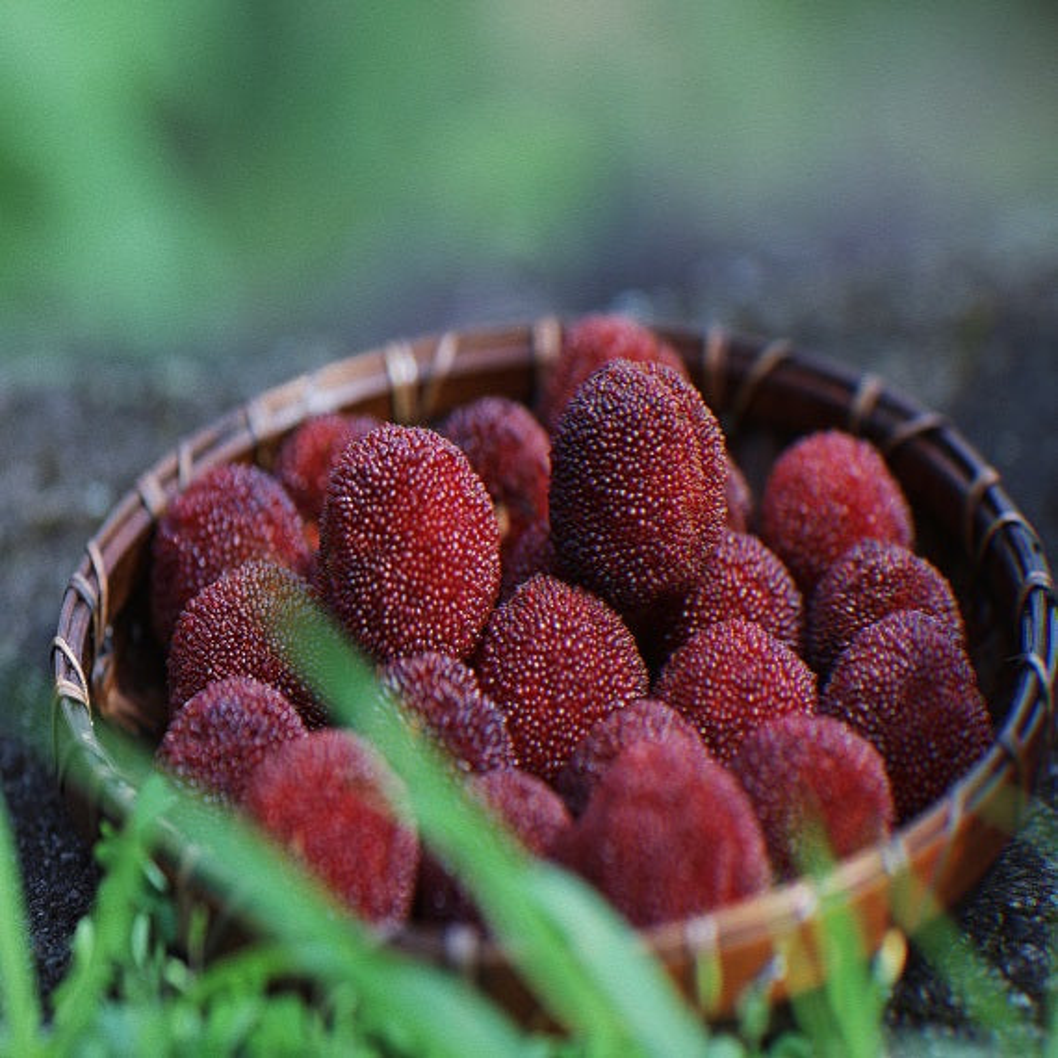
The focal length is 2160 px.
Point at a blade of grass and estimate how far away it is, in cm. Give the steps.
Pixel: (509, 880)
Edge pixels: (290, 628), (665, 1051)
Span in pixels = √((665 − 290)² + (1051 − 628)²) = 565 px
Physical span ≈ 6.6 cm
Depth = focal length × physical span ÷ span in pixels = 2160 × 6.6 ÷ 565 = 25.2 cm
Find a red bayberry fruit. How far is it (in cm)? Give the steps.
Pixel: (637, 485)
Edge pixels: (630, 609), (643, 366)
Span in pixels = √((643 − 630)² + (609 − 366)²) = 243 px
Physical span ≈ 3.6 cm
Depth = focal length × physical span ÷ span in pixels = 2160 × 3.6 ÷ 243 = 32.0 cm
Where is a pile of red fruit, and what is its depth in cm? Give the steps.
Pixel: (574, 643)
Edge pixels: (158, 613), (967, 665)
Span in pixels = √((967 − 158)² + (665 − 613)²) = 811 px
Physical span ≈ 12.0 cm
Depth = focal length × physical span ÷ span in pixels = 2160 × 12.0 ÷ 811 = 32.0 cm
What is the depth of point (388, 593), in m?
0.316
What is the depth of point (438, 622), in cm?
31.9
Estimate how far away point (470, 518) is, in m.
0.320
